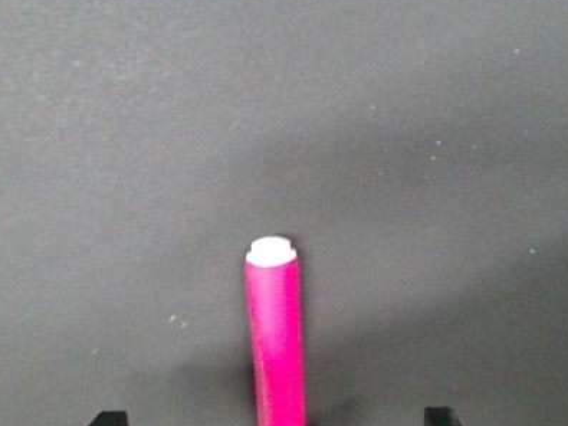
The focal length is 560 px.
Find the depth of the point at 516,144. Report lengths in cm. About 17.1 centimeters.
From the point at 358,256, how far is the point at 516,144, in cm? Somewhere around 6.1 centimeters.
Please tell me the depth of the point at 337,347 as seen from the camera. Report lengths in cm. Around 18.3 centimeters.
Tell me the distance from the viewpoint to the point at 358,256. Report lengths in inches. Estimated at 7.0 inches.
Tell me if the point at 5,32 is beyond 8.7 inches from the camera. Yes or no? No.
